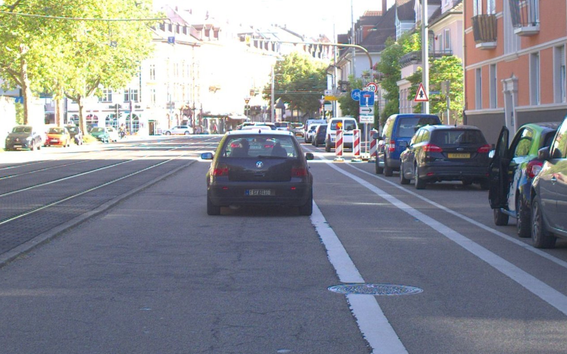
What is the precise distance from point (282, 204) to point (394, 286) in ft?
30.8

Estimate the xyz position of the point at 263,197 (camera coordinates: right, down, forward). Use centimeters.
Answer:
(-30, 31, 2355)

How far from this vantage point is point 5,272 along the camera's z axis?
1495cm

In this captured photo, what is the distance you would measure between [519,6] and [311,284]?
119 ft

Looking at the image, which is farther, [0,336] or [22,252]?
[22,252]

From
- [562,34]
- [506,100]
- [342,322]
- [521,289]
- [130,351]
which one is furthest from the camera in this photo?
[506,100]

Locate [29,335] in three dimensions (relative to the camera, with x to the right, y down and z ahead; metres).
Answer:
(-1.80, 1.11, 10.85)

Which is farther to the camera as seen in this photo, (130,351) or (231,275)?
(231,275)

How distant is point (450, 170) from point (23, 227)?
16.1 metres

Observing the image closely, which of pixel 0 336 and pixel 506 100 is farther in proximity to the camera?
pixel 506 100

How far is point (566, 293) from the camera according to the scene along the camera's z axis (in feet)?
45.3

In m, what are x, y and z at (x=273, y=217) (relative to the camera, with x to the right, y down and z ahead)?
(-0.16, 0.64, 24.02)

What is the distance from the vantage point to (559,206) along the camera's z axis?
17.5 meters

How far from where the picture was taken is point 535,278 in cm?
1511

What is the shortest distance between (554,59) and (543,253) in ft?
85.3

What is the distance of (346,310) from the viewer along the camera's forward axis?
40.6 feet

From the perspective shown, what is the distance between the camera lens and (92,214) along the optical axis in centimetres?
2346

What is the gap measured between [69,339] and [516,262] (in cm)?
724

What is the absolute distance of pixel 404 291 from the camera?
45.4 ft

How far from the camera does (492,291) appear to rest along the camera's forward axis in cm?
1388

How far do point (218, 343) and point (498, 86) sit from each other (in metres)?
45.0

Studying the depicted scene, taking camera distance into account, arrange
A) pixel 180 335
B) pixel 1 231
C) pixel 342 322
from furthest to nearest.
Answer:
pixel 1 231 > pixel 342 322 > pixel 180 335

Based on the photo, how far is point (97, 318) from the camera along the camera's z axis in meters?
11.8
